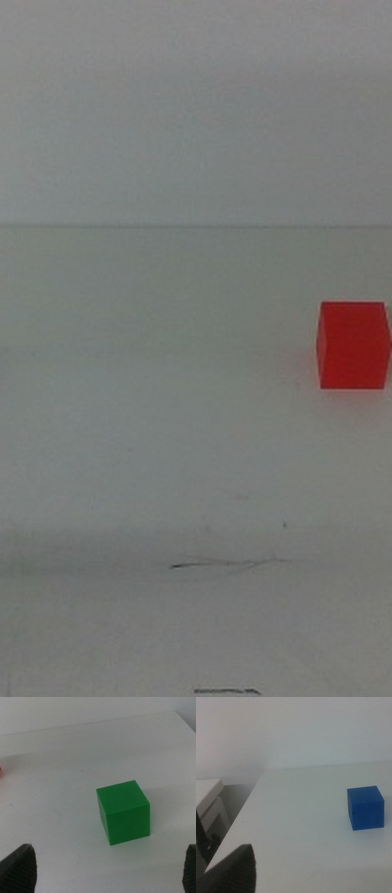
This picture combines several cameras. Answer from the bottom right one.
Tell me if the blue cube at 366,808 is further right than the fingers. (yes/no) Yes.
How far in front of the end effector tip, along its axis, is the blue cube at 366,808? 24.3 centimeters forward.
